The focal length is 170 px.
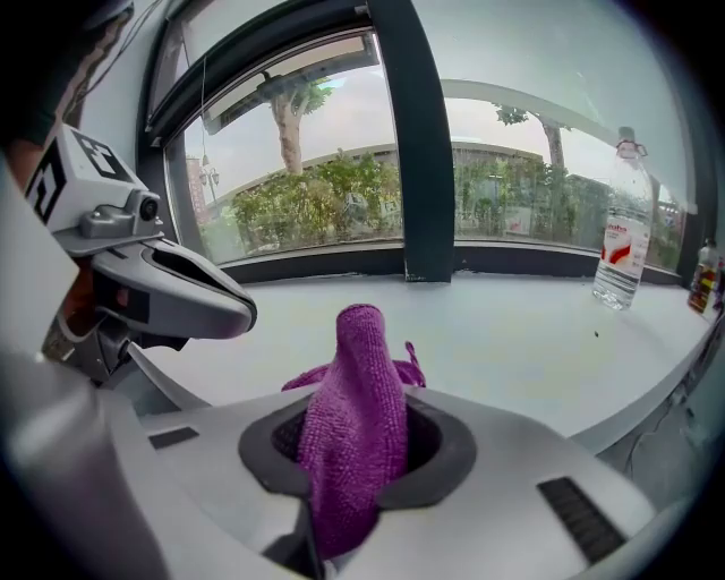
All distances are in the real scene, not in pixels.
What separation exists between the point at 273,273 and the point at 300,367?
0.951 feet

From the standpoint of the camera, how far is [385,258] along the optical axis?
0.993 ft

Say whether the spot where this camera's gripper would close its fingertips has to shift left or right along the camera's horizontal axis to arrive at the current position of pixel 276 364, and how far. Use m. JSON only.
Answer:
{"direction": "left", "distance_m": 0.076}

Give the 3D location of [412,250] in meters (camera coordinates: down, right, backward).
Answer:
(-0.066, 0.075, -0.243)

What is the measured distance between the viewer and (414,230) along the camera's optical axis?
0.23 meters

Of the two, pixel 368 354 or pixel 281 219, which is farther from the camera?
pixel 281 219

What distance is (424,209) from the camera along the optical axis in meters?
0.21

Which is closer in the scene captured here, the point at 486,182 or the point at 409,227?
the point at 409,227

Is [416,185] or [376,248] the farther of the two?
[376,248]

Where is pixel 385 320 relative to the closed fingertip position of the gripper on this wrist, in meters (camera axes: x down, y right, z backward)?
(-0.025, 0.034, -0.085)

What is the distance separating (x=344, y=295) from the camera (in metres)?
0.26

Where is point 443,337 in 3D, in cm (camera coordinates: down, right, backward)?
(4.0, 7.8, -15.4)

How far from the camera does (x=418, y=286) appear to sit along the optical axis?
255 mm

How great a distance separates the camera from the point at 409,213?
0.725 feet

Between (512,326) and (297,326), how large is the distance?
0.806ft

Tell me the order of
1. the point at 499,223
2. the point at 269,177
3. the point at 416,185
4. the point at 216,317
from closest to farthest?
the point at 216,317, the point at 416,185, the point at 499,223, the point at 269,177

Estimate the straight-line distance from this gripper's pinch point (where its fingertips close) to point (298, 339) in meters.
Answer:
0.10

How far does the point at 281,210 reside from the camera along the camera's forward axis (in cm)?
39.4

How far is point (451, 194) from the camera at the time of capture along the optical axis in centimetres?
19.7

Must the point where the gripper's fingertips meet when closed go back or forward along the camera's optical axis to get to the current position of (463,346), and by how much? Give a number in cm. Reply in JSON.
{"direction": "forward", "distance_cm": 3.2}

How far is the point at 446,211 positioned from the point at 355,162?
0.785 feet

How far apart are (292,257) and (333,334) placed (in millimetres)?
230

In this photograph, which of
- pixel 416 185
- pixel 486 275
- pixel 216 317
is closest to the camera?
pixel 216 317

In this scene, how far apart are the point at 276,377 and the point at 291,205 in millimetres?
402

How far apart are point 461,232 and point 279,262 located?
1.314ft

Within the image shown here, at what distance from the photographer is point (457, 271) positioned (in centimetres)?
28.4

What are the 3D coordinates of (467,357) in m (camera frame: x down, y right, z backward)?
(0.052, 0.089, -0.127)
